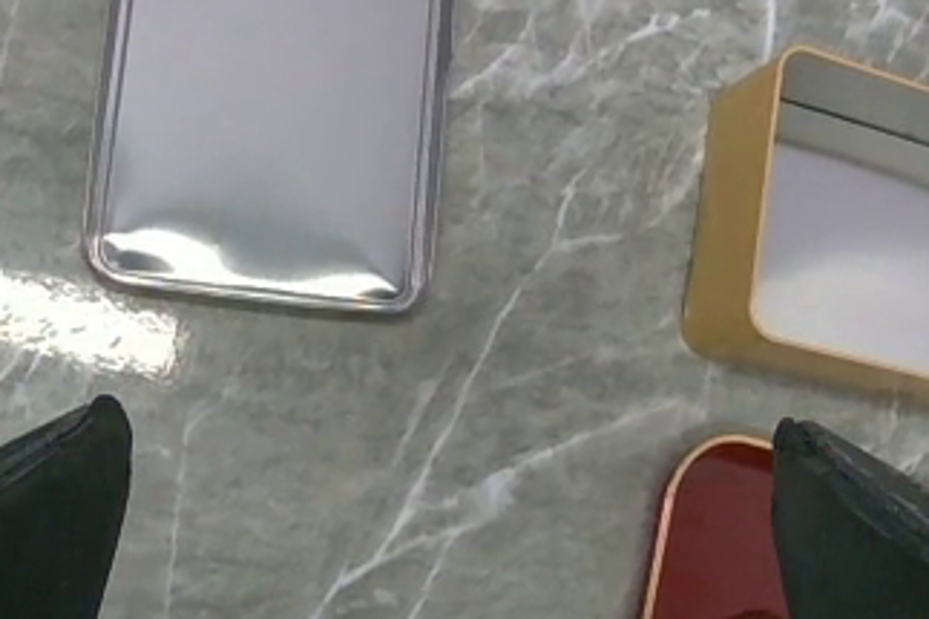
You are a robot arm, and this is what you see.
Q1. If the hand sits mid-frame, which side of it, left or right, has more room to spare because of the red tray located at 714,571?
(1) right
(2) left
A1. (2) left

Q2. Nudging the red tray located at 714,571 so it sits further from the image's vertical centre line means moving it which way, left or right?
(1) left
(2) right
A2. (2) right

